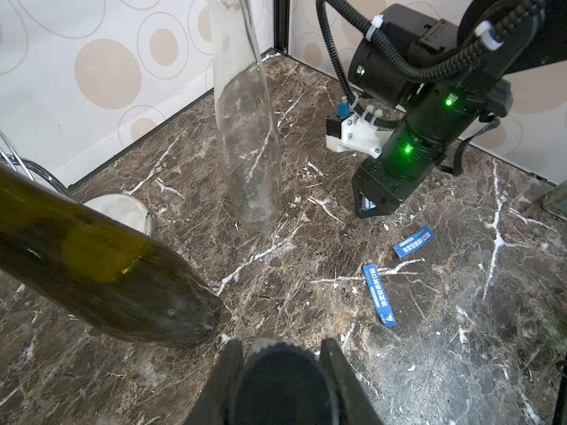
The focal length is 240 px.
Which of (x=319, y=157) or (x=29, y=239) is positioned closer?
(x=29, y=239)

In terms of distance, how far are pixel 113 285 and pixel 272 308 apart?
8.69 inches

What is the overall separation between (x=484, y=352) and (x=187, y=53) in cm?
67.6

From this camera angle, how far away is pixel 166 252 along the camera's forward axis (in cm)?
18.9

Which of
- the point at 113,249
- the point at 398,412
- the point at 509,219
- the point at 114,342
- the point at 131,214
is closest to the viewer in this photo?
the point at 113,249

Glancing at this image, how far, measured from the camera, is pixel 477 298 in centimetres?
34.0

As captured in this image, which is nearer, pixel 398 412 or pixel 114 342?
pixel 398 412

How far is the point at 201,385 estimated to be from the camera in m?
0.285

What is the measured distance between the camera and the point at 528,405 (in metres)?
0.284

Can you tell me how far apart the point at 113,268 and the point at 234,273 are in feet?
0.725

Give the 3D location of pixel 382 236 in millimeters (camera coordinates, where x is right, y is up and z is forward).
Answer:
(153, -36, 381)

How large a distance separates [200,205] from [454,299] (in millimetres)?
398

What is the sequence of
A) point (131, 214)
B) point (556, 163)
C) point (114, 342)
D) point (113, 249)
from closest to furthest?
point (113, 249) < point (114, 342) < point (131, 214) < point (556, 163)

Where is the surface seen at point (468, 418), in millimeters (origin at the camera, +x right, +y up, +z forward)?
(208, -217, 277)

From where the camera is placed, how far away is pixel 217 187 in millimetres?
421

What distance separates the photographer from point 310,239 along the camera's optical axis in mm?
377

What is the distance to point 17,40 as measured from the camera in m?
0.311

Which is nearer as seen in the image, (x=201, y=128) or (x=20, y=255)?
(x=20, y=255)

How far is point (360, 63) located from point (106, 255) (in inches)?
10.30

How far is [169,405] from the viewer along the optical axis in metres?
0.276

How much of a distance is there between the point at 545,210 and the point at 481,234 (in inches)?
5.03

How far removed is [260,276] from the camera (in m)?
0.349

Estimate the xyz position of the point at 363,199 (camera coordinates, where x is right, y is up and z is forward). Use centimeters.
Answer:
(11.8, 1.8, 36.3)
